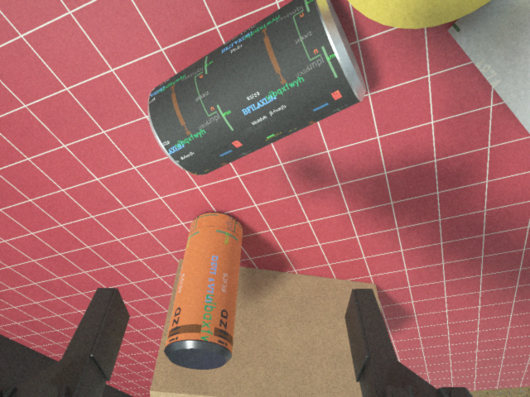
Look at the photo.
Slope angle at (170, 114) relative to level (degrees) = 47
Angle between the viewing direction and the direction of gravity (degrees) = 46
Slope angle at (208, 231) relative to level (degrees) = 90
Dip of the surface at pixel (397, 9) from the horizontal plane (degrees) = 0
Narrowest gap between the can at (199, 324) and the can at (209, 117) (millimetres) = 89
